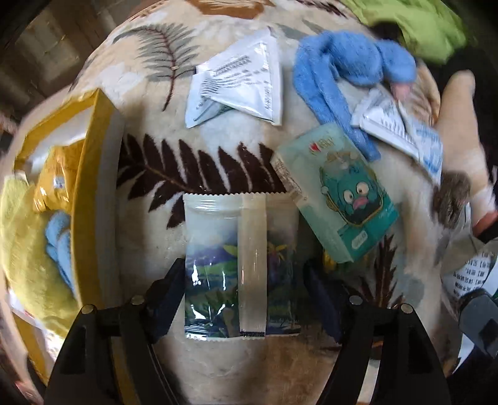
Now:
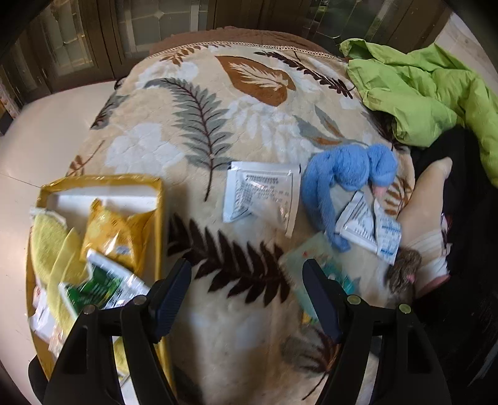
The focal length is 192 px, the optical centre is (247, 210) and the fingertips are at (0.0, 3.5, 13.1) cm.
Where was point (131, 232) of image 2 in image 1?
[66, 158]
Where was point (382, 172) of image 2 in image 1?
[398, 64]
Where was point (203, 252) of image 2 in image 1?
[159, 172]
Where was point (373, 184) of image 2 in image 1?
[391, 82]
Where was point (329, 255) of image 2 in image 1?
[352, 152]
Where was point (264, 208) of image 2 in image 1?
[233, 96]
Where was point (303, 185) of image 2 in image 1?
[293, 73]
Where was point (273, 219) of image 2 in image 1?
[250, 106]
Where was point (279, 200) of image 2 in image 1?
[256, 82]
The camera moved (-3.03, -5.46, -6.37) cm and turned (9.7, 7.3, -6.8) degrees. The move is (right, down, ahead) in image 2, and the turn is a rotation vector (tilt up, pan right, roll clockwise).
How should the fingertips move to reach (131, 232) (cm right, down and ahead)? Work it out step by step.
In image 1: (66, 158)
Lens distortion: too large to triangulate
Estimated depth ≈ 13.9 cm
Right of the camera ≈ -9.7 cm
Down from the camera ≈ 1.8 cm
Offset = (right, down, depth) − fingertips = (-9.7, 1.8, 13.9) − (0.0, 3.5, 13.1) = (-9.7, -1.7, 0.8) cm
Between the fingers? no
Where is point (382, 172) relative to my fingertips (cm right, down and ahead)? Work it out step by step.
In image 1: (398, 64)
Lens distortion: too large to triangulate
Estimated depth ≈ 20.6 cm
Right of the camera ≈ 18.0 cm
Down from the camera ≈ -5.1 cm
Offset = (right, down, depth) − fingertips = (18.0, -5.1, 20.6) − (0.0, 3.5, 13.1) = (18.0, -8.6, 7.5) cm
Between the fingers? no
